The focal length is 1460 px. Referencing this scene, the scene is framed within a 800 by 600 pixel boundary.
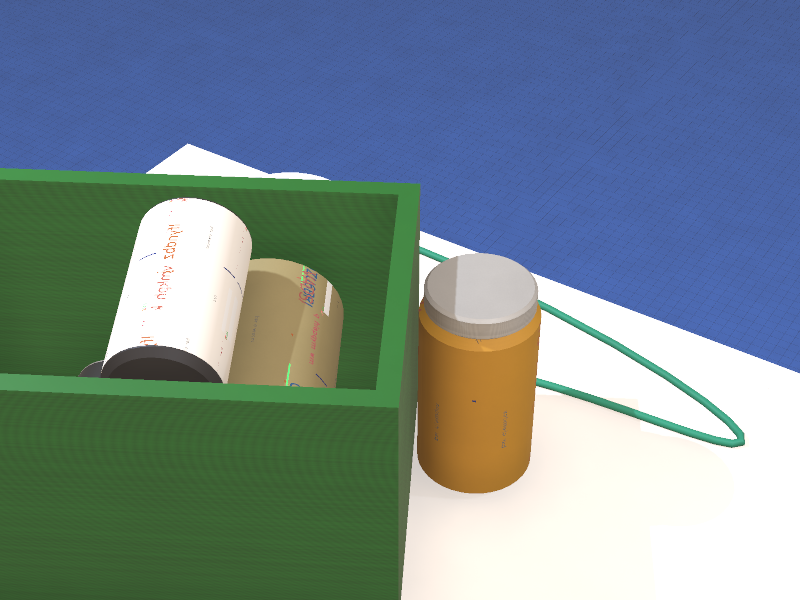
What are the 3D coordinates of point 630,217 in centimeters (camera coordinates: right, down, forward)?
(38.8, -13.9, 246.3)

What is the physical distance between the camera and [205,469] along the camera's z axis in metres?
0.765

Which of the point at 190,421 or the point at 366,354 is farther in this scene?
the point at 366,354

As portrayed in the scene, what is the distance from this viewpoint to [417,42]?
293.9 centimetres

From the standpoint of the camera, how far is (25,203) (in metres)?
0.898

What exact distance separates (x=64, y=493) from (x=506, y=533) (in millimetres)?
270

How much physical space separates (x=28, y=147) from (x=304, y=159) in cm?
50.0

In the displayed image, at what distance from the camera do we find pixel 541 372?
3.303 ft

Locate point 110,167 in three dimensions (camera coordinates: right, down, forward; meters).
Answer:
(-0.511, -0.234, 2.581)

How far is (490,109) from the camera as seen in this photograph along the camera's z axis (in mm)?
2736

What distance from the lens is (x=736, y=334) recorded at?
2.222 m

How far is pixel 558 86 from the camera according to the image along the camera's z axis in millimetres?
2803

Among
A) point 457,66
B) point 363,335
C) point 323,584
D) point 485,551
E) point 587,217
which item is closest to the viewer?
point 323,584

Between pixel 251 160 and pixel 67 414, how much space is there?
6.169ft

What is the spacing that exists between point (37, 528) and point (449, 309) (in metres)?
0.259

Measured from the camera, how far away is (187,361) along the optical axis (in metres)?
0.753

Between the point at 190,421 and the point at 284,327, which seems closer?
the point at 190,421
